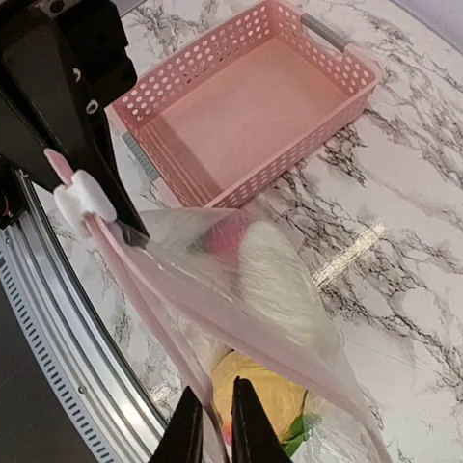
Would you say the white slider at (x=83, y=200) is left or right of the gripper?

That's left.

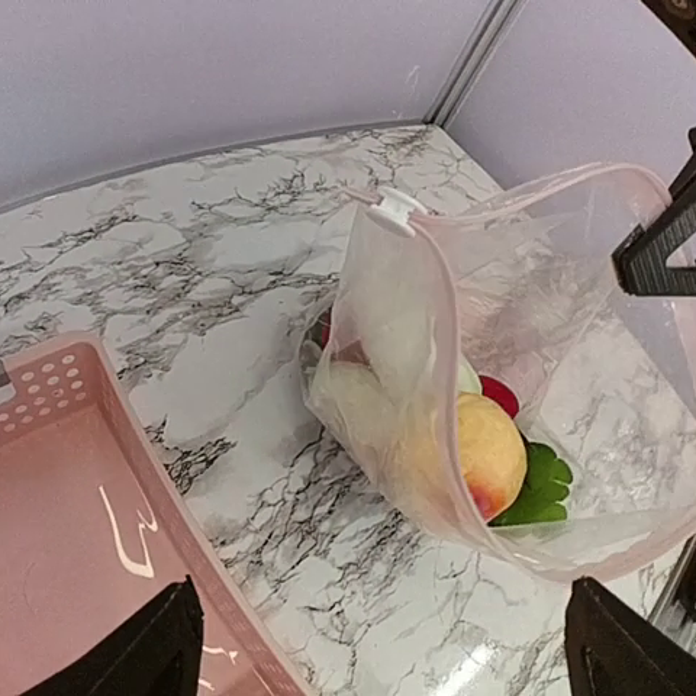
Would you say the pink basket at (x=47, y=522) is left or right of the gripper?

That's left.

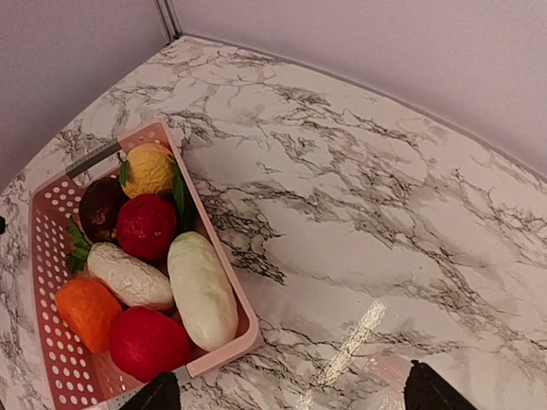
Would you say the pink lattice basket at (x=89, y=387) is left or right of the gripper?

That's left.

